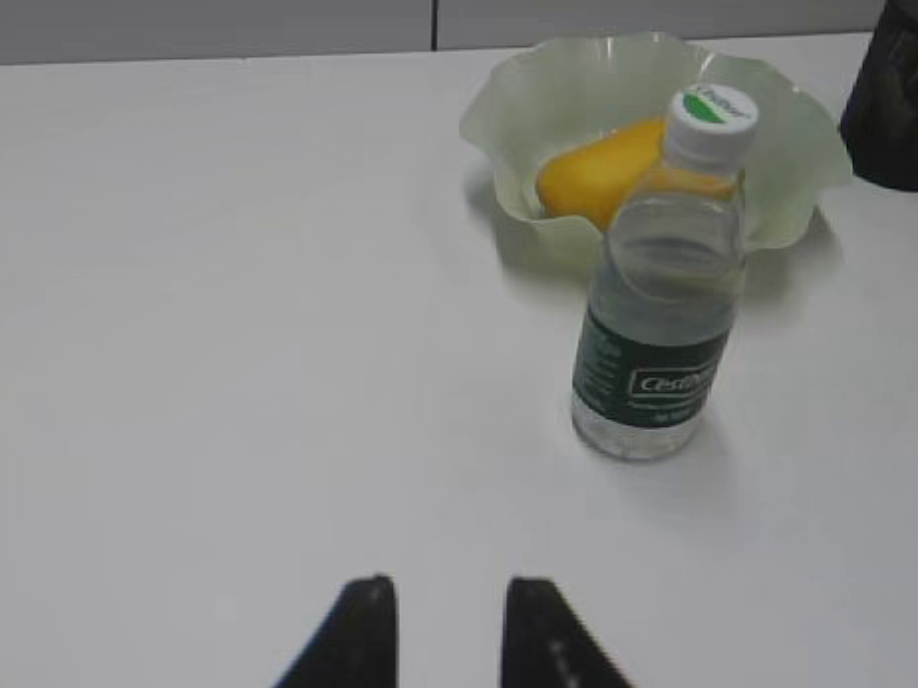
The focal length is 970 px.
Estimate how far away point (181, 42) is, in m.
0.68
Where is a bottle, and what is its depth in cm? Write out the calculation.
Pixel: (672, 269)
Endpoints: (605, 253), (739, 291)
Apparent size = √((739 - 605)² + (291 - 253)²) = 139 px
True size ≈ 5.5 cm
Depth = focal length × true size / apparent size = 970 × 5.5 / 139 = 38.4 cm
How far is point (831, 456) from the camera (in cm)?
45.7
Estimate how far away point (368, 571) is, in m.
0.41
